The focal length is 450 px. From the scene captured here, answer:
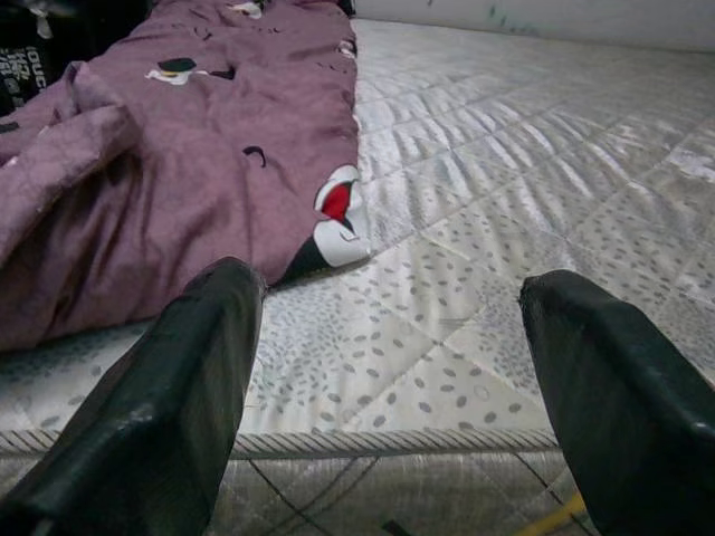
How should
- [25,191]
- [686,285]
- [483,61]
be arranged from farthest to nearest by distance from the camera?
[483,61] > [686,285] > [25,191]

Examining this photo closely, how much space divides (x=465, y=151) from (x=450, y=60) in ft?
1.69

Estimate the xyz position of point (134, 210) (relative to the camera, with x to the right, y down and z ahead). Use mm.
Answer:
(-132, -32, 268)

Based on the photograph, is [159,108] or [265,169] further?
[159,108]

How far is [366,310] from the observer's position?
324 mm

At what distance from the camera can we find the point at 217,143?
0.36 m

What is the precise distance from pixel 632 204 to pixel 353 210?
0.33 m

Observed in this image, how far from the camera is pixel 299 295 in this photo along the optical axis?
330 mm

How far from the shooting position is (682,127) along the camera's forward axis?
76.0 cm

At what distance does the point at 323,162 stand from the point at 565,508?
0.33 metres

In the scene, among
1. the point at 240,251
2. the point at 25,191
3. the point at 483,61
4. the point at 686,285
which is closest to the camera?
the point at 25,191

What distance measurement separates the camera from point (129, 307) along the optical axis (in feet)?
0.90

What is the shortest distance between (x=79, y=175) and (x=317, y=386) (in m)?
0.17

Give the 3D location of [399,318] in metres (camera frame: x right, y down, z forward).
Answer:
(0.029, 0.039, 0.320)

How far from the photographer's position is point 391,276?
0.36 metres

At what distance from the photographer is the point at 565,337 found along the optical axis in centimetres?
8.1

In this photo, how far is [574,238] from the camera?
0.43 metres

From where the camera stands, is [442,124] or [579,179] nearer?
[579,179]

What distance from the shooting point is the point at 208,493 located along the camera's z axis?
7.2 cm

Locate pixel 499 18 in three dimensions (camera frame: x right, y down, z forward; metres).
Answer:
(0.422, -0.733, 1.354)

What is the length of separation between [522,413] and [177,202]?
25.0 cm

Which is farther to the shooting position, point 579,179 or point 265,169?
point 579,179

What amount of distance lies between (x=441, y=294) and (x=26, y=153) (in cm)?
27.3
